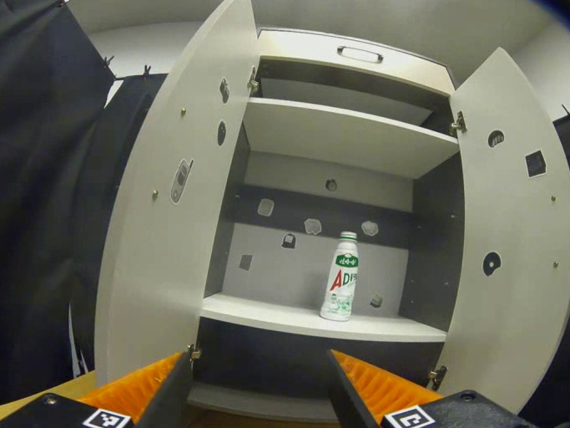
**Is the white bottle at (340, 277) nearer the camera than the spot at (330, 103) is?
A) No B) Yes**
B

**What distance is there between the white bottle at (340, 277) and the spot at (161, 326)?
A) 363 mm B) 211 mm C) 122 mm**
A

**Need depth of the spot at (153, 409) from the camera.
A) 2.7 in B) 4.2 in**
A

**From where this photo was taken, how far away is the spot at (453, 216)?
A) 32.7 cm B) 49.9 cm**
B

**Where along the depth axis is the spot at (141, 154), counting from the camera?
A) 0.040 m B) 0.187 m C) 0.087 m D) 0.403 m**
B

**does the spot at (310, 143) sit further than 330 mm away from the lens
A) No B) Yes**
B

